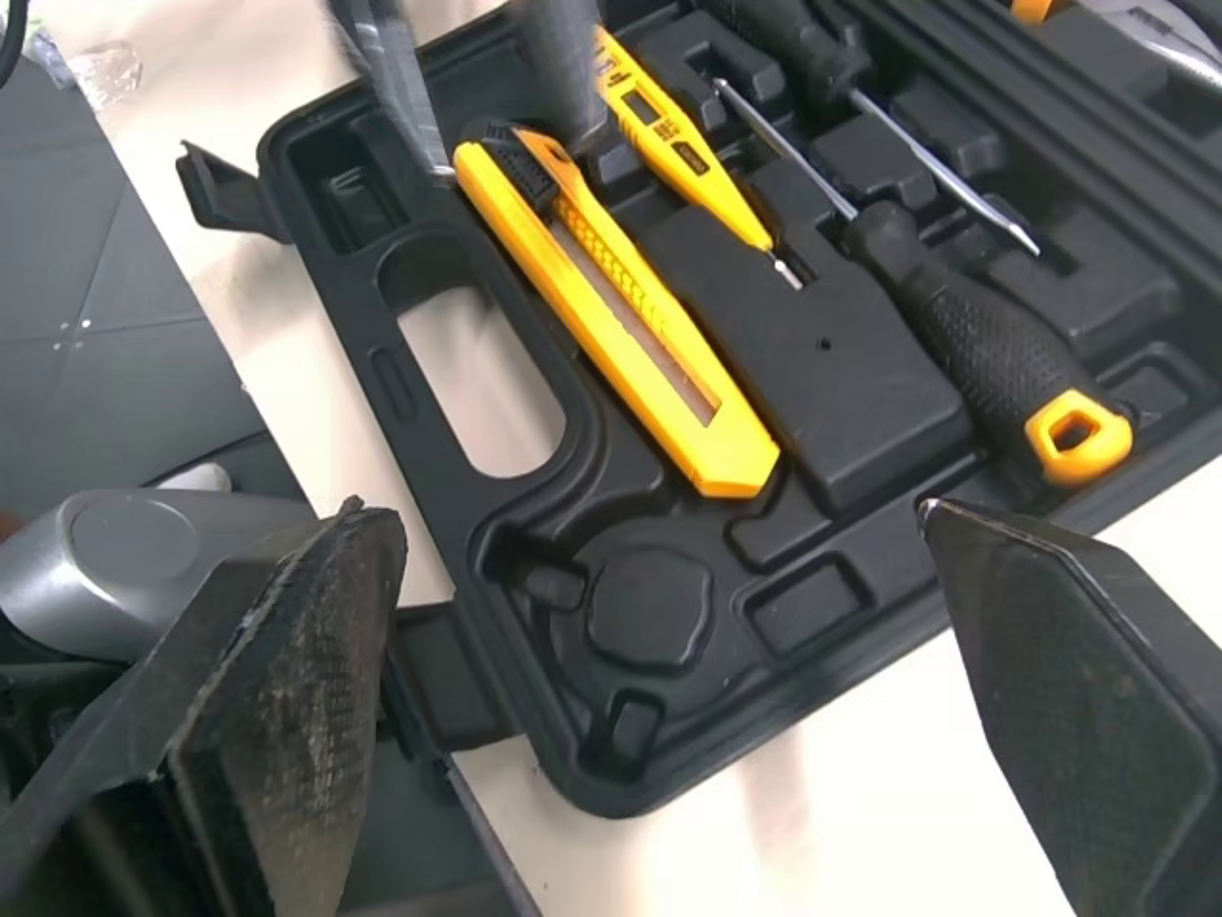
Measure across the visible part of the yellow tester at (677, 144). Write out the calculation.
Physical size ≈ 1.7 cm
Opposite edges: (650, 165), (698, 130)
Apparent size = √((698 - 650)² + (165 - 130)²) = 59 px
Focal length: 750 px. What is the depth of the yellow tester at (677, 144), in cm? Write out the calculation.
Distance = focal length · physical size / apparent size = 750 · 1.7 / 59 = 21.6 cm
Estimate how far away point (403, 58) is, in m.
0.147
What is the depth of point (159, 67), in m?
0.316
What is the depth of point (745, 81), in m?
0.226
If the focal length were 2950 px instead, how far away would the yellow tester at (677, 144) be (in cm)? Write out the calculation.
Distance = focal length · physical size / apparent size = 2950 · 1.7 / 59 = 85.0 cm
